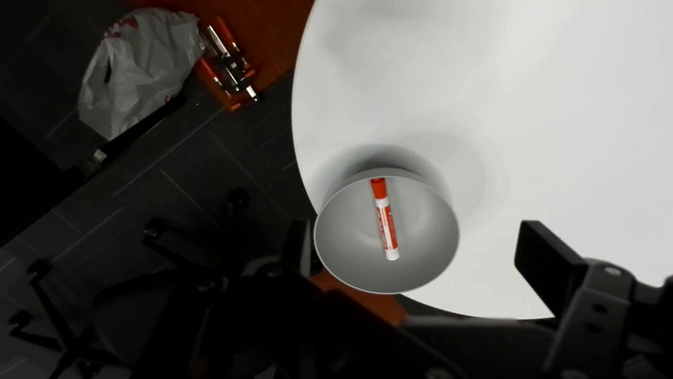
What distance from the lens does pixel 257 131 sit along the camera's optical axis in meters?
1.241

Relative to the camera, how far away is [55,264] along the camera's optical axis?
1580 mm

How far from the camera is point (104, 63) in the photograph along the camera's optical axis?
878mm

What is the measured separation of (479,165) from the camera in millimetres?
471

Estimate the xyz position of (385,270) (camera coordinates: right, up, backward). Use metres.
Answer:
(0.062, -0.107, -0.519)

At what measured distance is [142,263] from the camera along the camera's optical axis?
60.77 inches

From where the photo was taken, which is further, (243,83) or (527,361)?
(243,83)

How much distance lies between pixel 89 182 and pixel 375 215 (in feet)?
4.184

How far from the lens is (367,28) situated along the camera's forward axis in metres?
0.396

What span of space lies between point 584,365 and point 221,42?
1191 mm

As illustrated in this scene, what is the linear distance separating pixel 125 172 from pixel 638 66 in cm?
141.9

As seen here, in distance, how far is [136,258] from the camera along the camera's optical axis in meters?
1.530

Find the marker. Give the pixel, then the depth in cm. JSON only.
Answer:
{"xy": [386, 220], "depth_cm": 50.1}

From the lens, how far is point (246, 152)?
1.280 m

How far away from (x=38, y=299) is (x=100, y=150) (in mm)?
1304

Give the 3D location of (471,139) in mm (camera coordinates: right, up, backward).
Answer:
(156, 60, -454)

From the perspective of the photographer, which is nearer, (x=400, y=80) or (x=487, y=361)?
(x=487, y=361)

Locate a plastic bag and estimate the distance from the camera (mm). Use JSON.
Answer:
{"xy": [141, 69], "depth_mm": 917}

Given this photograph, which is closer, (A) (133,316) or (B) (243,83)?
(A) (133,316)

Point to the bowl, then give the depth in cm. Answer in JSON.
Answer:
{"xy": [420, 263], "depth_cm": 50.7}
